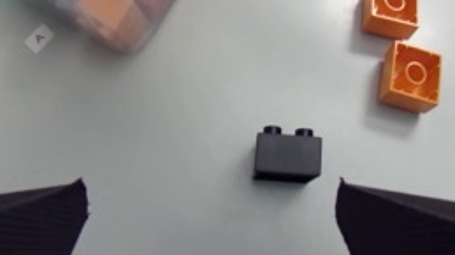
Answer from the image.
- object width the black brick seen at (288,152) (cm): 3.1
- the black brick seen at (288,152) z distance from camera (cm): 18.4
